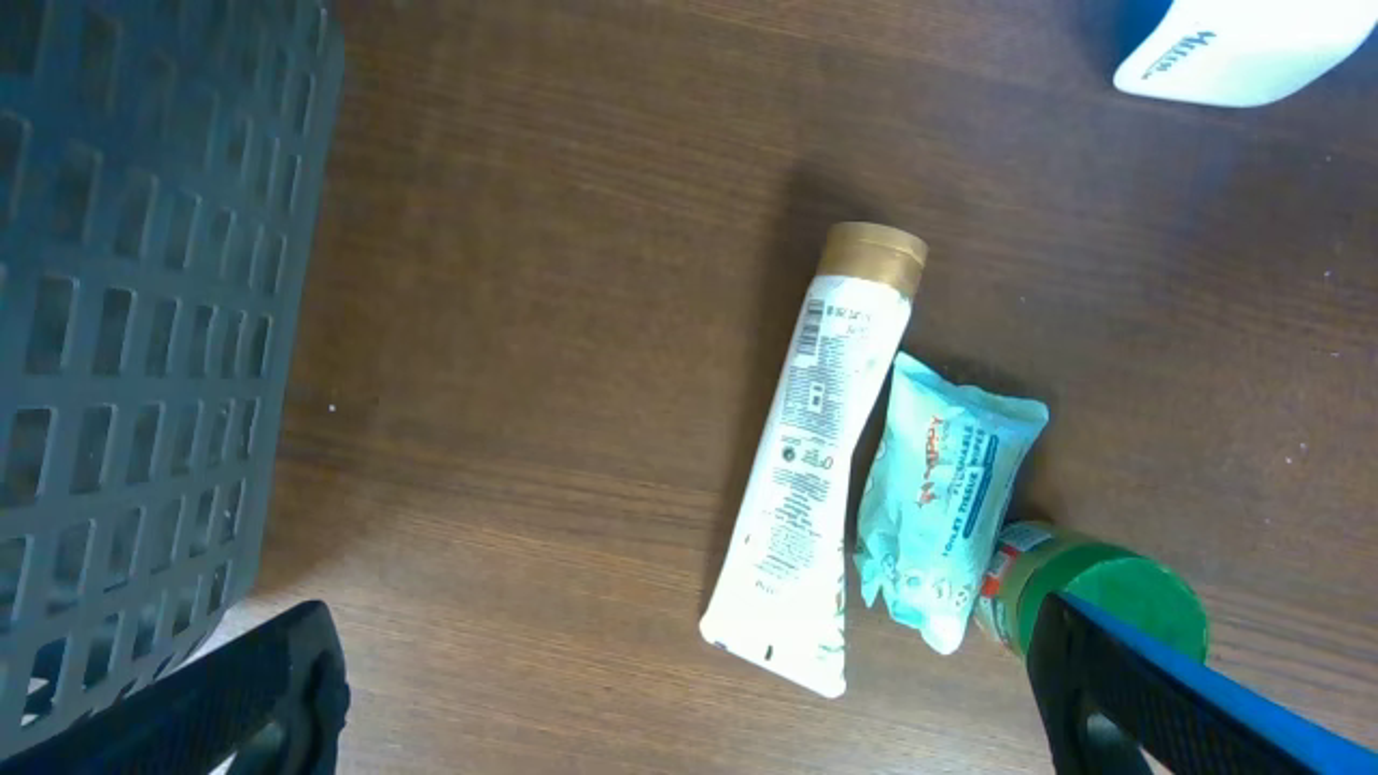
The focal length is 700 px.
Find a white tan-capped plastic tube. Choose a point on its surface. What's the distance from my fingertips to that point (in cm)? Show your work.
Where the fingertips would meet: pixel (684, 636), depth ≈ 9.5 cm
White tan-capped plastic tube: pixel (778, 606), depth ≈ 32.4 cm
Ahead = object depth - fingertip depth = 32.4 - 9.5 = 22.9 cm
Right of the fingertips ≈ 4.1 cm
Down from the fingertips ≈ 6.7 cm
Straight-line distance = √(ahead² + right² + down²) = √(22.9² + 4.1² + 6.7²) = 24.2 cm
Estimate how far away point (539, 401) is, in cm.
35.4
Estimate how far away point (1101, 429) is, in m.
0.361
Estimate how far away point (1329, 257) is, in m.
0.364
